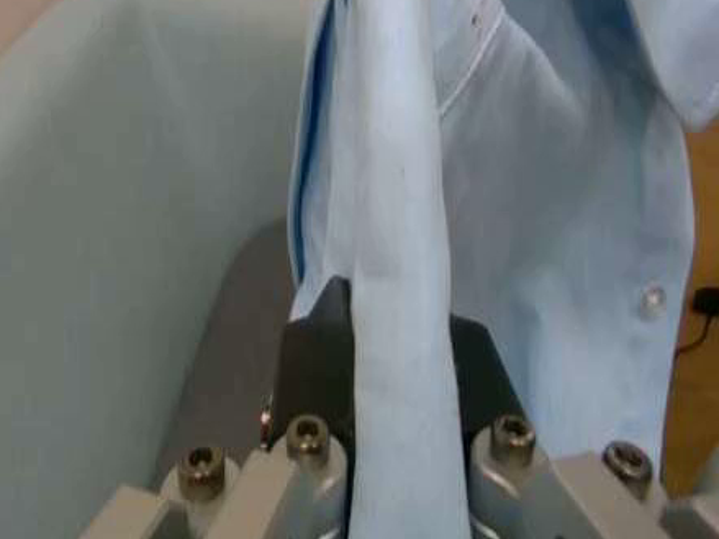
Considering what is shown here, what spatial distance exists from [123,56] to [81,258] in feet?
0.72

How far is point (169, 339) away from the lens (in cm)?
75.5

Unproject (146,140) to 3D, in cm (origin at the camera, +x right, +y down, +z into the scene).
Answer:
(-29.8, -13.5, 73.1)

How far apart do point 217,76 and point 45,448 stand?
1.414 feet

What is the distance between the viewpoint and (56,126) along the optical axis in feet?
1.97

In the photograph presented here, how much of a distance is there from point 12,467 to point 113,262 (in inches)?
8.72

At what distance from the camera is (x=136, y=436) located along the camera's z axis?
2.233 ft

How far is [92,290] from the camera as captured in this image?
63.0 centimetres

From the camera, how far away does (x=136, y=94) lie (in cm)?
71.9

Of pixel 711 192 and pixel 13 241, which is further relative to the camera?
pixel 711 192

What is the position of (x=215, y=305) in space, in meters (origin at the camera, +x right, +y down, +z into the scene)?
(-0.233, 0.044, 0.840)

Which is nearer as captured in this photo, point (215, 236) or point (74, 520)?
point (74, 520)

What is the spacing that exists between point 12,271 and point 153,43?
32.0 centimetres

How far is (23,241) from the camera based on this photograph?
0.55m

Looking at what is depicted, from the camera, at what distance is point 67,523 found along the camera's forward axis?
22.58 inches

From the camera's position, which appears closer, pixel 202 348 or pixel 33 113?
pixel 33 113

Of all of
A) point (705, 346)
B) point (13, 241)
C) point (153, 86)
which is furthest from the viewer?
point (705, 346)

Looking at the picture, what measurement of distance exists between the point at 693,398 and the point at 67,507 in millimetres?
1057

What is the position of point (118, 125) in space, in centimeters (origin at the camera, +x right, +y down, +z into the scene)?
(-31.8, -14.2, 68.8)

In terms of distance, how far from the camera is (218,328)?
81.5 cm

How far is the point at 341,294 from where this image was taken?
0.14 metres

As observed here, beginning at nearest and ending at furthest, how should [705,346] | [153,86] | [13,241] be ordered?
[13,241], [153,86], [705,346]

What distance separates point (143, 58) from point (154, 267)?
21.9cm
